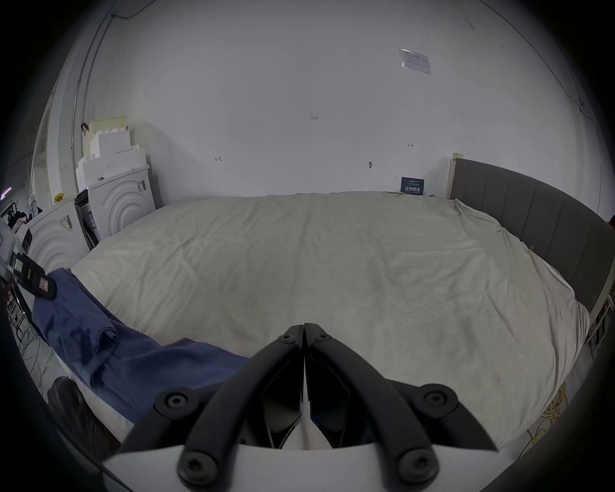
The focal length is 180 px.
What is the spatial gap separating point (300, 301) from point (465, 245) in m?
0.55

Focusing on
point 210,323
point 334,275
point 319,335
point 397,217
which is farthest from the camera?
point 397,217

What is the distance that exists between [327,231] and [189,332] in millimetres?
453

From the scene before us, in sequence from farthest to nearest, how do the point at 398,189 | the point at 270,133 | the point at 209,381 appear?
the point at 398,189
the point at 270,133
the point at 209,381

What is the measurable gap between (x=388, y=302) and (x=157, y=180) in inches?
68.15

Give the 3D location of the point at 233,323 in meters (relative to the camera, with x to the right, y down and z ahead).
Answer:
(-0.124, 0.129, 0.272)

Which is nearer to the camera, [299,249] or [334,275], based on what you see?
[334,275]

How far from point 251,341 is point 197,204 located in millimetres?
985

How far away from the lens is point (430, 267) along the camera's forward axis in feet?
1.23

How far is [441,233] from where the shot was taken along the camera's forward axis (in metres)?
0.52

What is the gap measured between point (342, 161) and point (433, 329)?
102.1 cm

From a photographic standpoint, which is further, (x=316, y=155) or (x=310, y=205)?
(x=316, y=155)

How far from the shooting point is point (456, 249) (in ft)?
1.41

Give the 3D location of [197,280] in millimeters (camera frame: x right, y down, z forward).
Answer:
(-250, 76, 362)

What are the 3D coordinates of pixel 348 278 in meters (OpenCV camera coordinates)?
(0.083, 0.065, 0.364)

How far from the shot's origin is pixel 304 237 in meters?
0.53

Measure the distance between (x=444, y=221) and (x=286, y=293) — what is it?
26.93 inches

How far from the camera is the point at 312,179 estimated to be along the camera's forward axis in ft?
3.56

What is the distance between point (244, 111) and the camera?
2.908 feet

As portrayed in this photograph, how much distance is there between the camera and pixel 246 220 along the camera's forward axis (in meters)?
0.65

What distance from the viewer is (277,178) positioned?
3.581ft

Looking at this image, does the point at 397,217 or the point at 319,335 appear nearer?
the point at 319,335

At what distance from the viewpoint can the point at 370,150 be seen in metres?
0.97
